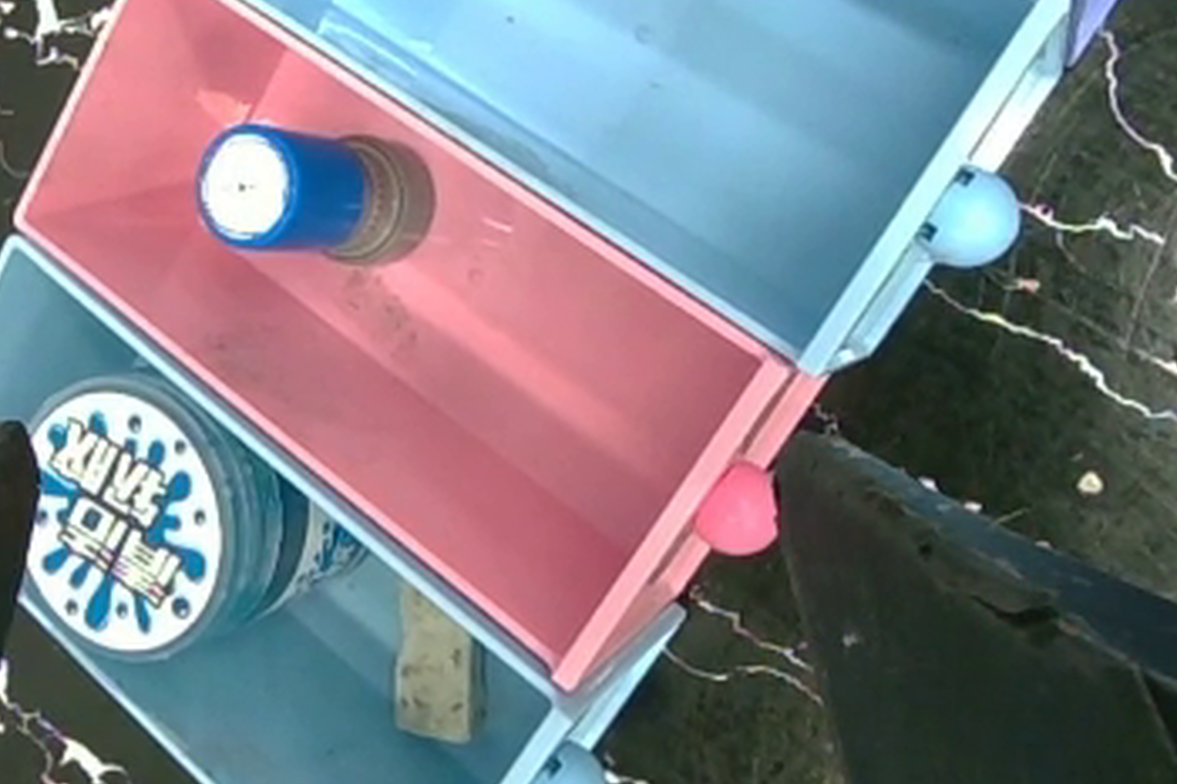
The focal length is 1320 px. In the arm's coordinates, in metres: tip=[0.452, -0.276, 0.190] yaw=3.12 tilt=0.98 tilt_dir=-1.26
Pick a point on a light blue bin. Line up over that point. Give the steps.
Light blue bin: pixel (711, 52)
Going straight down, the gripper lands at: (731, 396)
Error right in the picture ≈ -0.004 m
Error up in the picture ≈ 0.079 m
Picture right, in the arm's axes = (cos(yaw), sin(yaw)) = (cos(3.12), sin(3.12)) = (-1.000, 0.022)
Picture up, in the arm's axes = (-sin(yaw), cos(yaw)) = (-0.022, -1.000)
Move = error right × picture right + error up × picture up = -0.004 × (-1.000, 0.022) + 0.079 × (-0.022, -1.000) = (0.002, -0.079) m
Target = tip + move = (0.452, -0.276) + (0.002, -0.079) = (0.454, -0.355) m
Distance to move = √(0.002² + (-0.079)²) = 0.079 m
Lined up before moving (within 0.02 m)? 0.079 ≥ 0.02, so no
